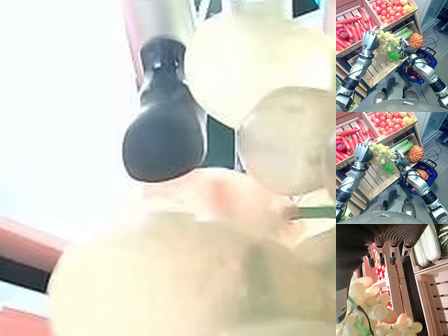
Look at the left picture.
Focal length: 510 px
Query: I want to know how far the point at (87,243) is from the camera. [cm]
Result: 9.4 cm
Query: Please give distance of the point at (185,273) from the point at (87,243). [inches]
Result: 0.8 in
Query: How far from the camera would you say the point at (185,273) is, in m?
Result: 0.082 m
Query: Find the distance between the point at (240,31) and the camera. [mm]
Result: 120 mm
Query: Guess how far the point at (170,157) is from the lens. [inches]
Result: 4.4 in
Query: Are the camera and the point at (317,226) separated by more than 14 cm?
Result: no
